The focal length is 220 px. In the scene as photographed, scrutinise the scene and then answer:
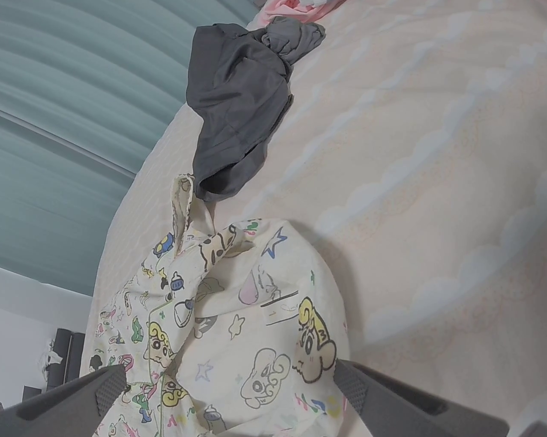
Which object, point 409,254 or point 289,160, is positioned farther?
point 289,160

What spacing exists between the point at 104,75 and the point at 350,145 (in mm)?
1459

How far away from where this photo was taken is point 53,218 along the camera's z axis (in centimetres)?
123.0

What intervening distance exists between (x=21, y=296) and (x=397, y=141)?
284.4cm

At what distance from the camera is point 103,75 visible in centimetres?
92.8

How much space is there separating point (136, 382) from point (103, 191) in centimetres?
158.6

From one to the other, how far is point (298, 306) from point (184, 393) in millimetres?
148

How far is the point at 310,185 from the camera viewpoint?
192mm

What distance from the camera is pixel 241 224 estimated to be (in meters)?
0.183

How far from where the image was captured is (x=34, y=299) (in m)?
1.294

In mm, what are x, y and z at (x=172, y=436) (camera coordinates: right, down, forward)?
(-76, 182, 117)

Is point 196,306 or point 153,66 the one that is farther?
point 153,66

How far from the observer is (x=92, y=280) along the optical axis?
68.83 inches

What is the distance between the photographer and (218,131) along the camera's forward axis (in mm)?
365

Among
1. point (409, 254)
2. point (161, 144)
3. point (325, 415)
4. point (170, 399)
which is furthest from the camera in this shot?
point (161, 144)

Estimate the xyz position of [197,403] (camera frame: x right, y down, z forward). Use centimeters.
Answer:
(-6.1, 16.4, 14.6)

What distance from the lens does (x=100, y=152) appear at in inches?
45.74

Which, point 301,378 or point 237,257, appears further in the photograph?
point 237,257

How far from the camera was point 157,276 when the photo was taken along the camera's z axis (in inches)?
11.17

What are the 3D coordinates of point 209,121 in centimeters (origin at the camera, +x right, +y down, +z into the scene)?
(-11.2, -18.6, 39.5)

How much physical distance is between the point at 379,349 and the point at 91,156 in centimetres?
169.1

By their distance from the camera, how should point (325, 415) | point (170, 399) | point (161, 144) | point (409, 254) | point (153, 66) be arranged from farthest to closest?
1. point (153, 66)
2. point (161, 144)
3. point (170, 399)
4. point (409, 254)
5. point (325, 415)

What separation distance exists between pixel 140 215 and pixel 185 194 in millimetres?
456
